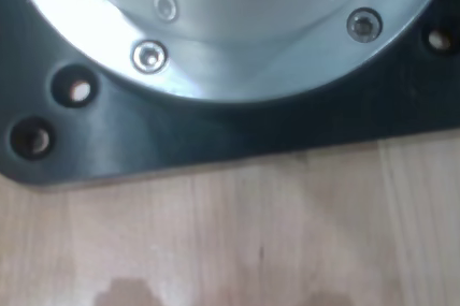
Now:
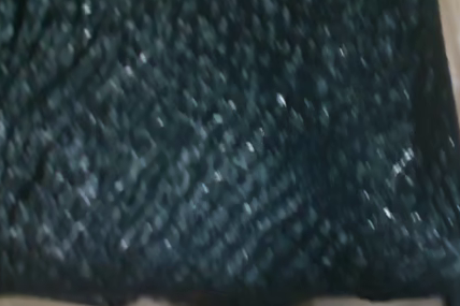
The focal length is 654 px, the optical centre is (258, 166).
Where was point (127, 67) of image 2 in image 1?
out of view
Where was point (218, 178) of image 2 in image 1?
out of view
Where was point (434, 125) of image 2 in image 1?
out of view
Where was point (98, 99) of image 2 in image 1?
out of view
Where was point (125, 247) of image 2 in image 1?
out of view
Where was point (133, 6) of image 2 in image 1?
out of view
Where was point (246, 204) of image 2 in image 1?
out of view
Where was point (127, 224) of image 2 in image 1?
out of view
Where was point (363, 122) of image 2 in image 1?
out of view
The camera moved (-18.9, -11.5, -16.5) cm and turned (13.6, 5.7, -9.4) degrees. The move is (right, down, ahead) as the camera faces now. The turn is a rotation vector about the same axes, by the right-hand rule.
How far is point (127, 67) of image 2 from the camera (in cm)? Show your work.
Same point in image 1: out of view, so can't triangulate
Depth ≈ 28.3 cm
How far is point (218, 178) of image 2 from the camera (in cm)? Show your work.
Same point in image 1: out of view, so can't triangulate
Depth ≈ 26.8 cm
